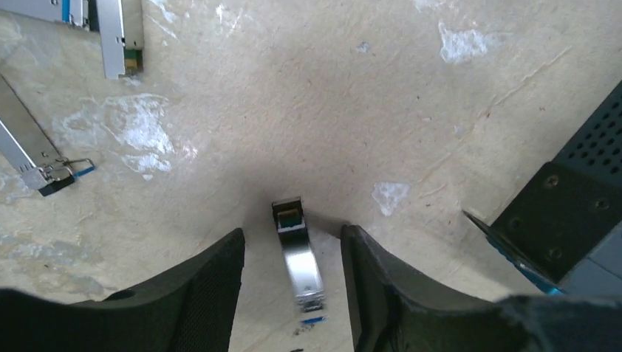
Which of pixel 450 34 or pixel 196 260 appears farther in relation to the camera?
pixel 450 34

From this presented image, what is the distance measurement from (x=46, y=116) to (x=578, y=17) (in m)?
0.218

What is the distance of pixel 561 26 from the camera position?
125 mm

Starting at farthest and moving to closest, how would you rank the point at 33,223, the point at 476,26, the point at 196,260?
the point at 33,223, the point at 476,26, the point at 196,260

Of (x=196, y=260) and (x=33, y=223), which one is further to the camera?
(x=33, y=223)

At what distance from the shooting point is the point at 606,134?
12.6cm

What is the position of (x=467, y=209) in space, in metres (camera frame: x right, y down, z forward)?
(0.075, 0.016, 0.151)

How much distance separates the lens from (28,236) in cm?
14.7

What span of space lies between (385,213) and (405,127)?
0.041 metres

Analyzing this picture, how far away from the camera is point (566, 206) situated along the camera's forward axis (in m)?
0.124

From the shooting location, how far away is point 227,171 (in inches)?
5.51

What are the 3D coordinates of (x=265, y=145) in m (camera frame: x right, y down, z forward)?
(-0.019, -0.013, 0.137)

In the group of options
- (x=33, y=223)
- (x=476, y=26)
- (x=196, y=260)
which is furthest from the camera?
(x=33, y=223)

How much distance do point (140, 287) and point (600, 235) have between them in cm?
14.8

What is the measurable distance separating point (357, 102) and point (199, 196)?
0.267 ft

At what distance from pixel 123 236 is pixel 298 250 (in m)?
0.083

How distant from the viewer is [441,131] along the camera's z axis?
0.138 meters

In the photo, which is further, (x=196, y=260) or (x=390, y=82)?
(x=390, y=82)

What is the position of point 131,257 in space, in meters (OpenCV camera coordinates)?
(-0.087, 0.040, 0.153)

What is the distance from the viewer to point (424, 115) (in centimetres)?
13.5

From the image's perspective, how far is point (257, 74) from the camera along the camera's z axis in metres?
0.127

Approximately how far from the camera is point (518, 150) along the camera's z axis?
14.2 cm

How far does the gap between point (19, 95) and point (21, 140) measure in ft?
0.064
